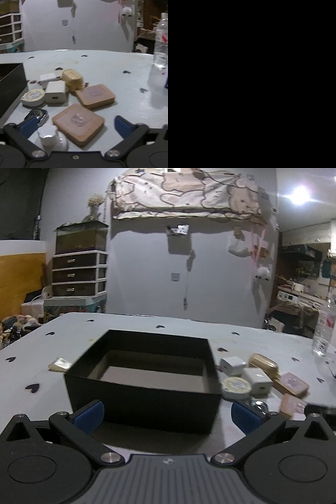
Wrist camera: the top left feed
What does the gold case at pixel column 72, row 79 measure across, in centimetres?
about 4.3 cm
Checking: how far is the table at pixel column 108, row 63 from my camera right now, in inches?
about 18.8 in
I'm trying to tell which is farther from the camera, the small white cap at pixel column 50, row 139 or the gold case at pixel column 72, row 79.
the gold case
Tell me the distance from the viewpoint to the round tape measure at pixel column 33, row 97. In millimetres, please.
about 272 mm
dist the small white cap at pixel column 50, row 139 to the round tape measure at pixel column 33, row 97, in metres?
about 0.137 m
